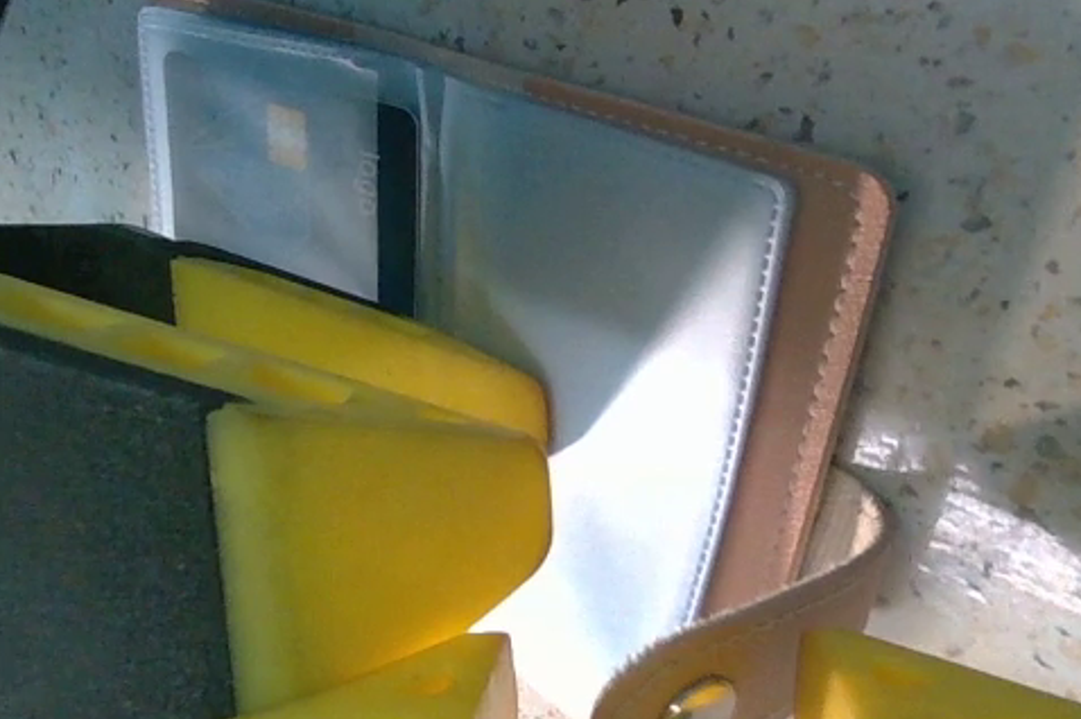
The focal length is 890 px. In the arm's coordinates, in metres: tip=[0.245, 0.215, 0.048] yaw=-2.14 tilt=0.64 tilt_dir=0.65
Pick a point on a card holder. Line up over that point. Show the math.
Card holder: pixel (616, 315)
Going straight down, the gripper lands at: (654, 674)
Offset right in the image: about -0.032 m
Offset up in the image: about 0.028 m
Image right, in the arm's axes = (cos(yaw), sin(yaw)) = (cos(-2.14), sin(-2.14)) = (-0.539, -0.842)
Image up, in the arm's axes = (-sin(yaw), cos(yaw)) = (0.842, -0.539)
Move = offset right * image right + offset up * image up = -0.032 * (-0.539, -0.842) + 0.028 * (0.842, -0.539) = (0.041, 0.012) m
Target = tip + move = (0.245, 0.215) + (0.041, 0.012) = (0.286, 0.227) m
Distance to move = sqrt(0.041^2 + 0.012^2) = 0.043 m
Lined up already (within 0.02 m)? 0.043 >= 0.02, so no
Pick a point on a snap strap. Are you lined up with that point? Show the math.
Snap strap: pixel (751, 665)
Going straight down, the gripper lands at: (654, 674)
Offset right in the image: about 0.008 m
Offset up in the image: about 0.001 m
Image right, in the arm's axes = (cos(yaw), sin(yaw)) = (cos(-2.14), sin(-2.14)) = (-0.539, -0.842)
Image up, in the arm's axes = (-sin(yaw), cos(yaw)) = (0.842, -0.539)
Move = offset right * image right + offset up * image up = 0.008 * (-0.539, -0.842) + 0.001 * (0.842, -0.539) = (-0.003, -0.007) m
Target = tip + move = (0.245, 0.215) + (-0.003, -0.007) = (0.242, 0.208) m
Distance to move = sqrt((-0.003)^2 + (-0.007)^2) = 0.008 m
Lined up (within 0.02 m)? 0.008 < 0.02, so yes
